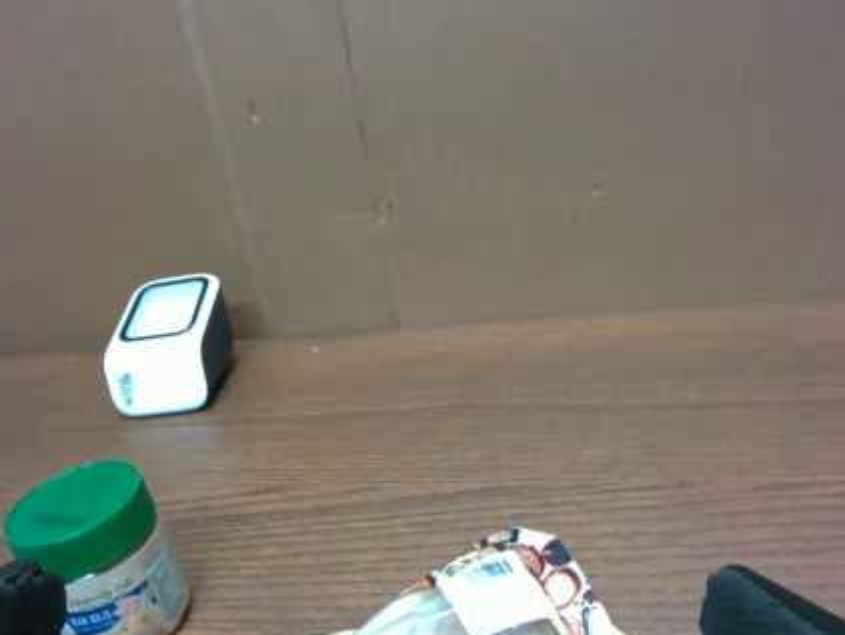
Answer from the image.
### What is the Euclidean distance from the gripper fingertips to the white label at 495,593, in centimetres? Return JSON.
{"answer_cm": 20.6}

